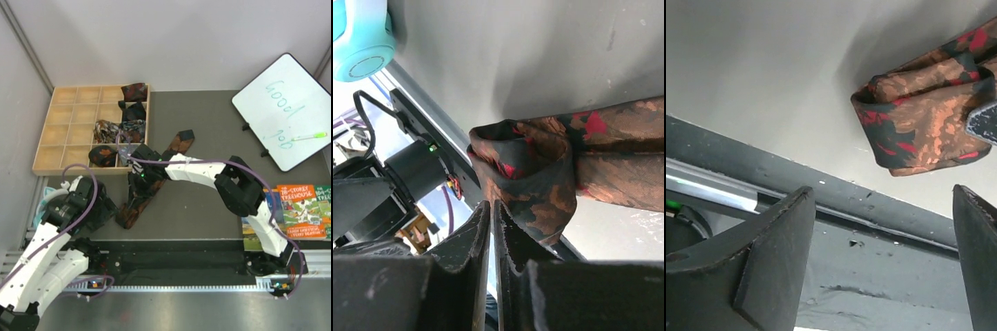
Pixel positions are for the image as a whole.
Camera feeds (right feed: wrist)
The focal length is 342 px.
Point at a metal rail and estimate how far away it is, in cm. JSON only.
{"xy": [702, 173], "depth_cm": 23.2}
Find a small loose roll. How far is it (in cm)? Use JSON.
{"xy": [924, 117], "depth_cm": 19.0}
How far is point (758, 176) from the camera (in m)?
0.25
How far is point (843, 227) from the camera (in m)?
0.28
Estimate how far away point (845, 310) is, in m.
0.32
